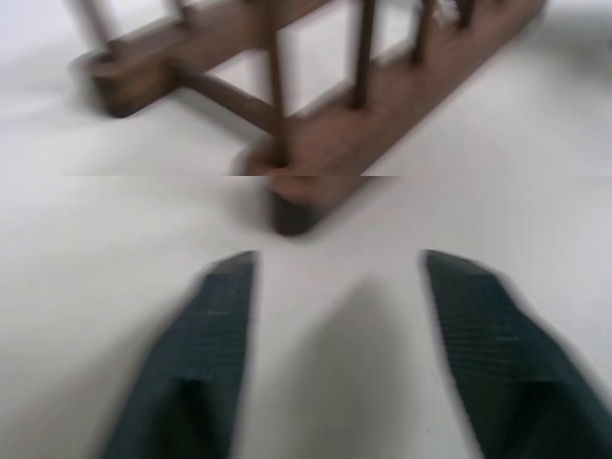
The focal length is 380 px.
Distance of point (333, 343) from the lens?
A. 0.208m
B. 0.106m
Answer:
B
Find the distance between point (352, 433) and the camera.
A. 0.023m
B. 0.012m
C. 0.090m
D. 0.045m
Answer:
C
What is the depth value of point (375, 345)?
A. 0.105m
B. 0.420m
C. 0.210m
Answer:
A
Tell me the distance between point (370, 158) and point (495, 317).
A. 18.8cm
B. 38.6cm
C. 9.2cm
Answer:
C
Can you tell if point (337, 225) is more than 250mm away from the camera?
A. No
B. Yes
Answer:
A
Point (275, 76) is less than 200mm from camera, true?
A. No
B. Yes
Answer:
B
